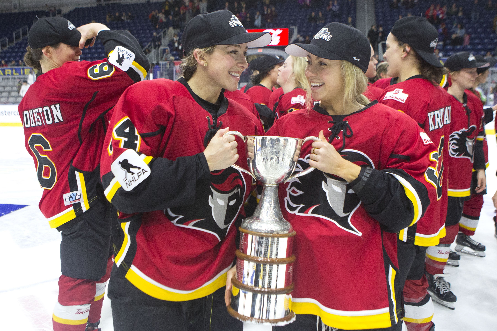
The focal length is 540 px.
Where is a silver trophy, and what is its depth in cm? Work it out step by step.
Pixel: (266, 235)
Edges: (260, 321), (274, 137)
Size in pixels = sqrt((274 - 260)^2 + (321 - 137)^2) = 185 px
Actual size ≈ 52.1 cm
Depth = focal length * actual size / size in pixels = 540 * 52.1 / 185 = 152.1 cm
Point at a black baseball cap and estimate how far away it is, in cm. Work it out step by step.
Pixel: (219, 32)
Edges: (183, 30), (270, 34)
Size in pixels = sqrt((270 - 183)^2 + (34 - 30)^2) = 87 px
Actual size ≈ 26.7 cm
Depth = focal length * actual size / size in pixels = 540 * 26.7 / 87 = 165.7 cm
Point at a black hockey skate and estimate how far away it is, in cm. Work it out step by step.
Pixel: (441, 290)
Edges: (427, 272), (453, 309)
Size in pixels = sqrt((453 - 427)^2 + (309 - 272)^2) = 45 px
Actual size ≈ 24.7 cm
Depth = focal length * actual size / size in pixels = 540 * 24.7 / 45 = 296.4 cm
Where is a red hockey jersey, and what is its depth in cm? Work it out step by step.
Pixel: (174, 190)
Edges: (165, 80), (183, 300)
Size in pixels = sqrt((183 - 165)^2 + (300 - 80)^2) = 221 px
Actual size ≈ 65.9 cm
Depth = focal length * actual size / size in pixels = 540 * 65.9 / 221 = 161.0 cm
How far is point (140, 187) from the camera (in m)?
1.497
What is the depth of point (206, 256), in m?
1.645
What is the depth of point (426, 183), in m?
1.558
